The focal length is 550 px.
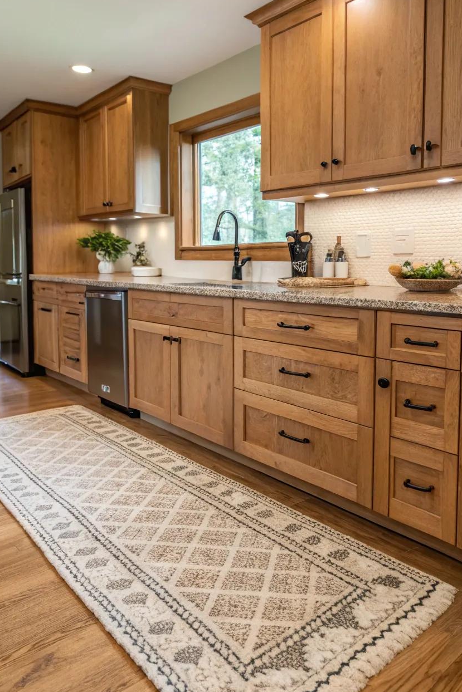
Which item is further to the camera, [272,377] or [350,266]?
[350,266]

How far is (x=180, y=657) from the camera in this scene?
1.37 m

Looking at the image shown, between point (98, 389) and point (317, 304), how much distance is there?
84.1 inches

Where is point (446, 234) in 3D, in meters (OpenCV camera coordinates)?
(0.93, -0.48, 2.32)

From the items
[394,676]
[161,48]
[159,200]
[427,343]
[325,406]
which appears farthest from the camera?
[159,200]

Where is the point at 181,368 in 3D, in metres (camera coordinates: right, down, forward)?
(-0.26, 0.12, 2.93)

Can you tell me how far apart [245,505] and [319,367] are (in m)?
0.64

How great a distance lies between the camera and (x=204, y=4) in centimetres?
278

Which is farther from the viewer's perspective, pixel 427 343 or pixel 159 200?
pixel 159 200

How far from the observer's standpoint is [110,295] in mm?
3504

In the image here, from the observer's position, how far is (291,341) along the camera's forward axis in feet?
7.32

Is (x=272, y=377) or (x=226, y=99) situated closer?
(x=272, y=377)

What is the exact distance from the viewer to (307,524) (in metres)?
2.06

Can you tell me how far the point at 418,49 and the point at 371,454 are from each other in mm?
1552

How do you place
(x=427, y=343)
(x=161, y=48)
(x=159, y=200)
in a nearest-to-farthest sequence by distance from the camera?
(x=427, y=343) < (x=161, y=48) < (x=159, y=200)

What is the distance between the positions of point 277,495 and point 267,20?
2345 mm

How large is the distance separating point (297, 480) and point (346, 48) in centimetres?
190

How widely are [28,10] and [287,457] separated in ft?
8.89

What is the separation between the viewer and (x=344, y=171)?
241 centimetres

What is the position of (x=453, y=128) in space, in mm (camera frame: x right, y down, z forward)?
(824, -806, 1998)

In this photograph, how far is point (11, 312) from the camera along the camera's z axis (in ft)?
16.5

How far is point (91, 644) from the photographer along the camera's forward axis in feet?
4.70

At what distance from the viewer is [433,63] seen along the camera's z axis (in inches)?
79.9
